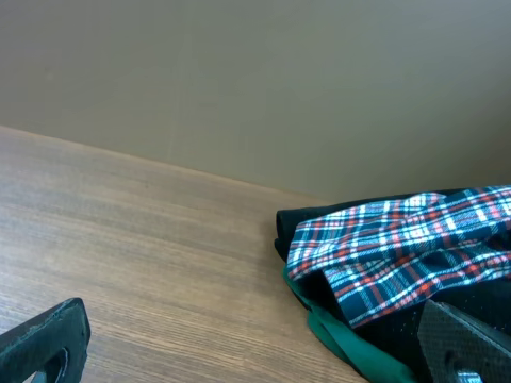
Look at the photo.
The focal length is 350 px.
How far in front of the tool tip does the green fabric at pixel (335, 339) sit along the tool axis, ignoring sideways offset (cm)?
16.0

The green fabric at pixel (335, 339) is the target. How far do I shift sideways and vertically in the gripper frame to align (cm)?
6.6 right / 18.6 down

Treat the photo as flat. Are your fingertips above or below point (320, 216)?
below

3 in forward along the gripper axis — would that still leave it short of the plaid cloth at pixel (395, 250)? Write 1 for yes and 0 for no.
1

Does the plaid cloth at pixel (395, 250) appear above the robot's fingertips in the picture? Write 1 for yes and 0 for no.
1

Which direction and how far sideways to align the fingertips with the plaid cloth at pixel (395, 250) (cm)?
12.1 right

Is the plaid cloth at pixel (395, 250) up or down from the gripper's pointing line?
down

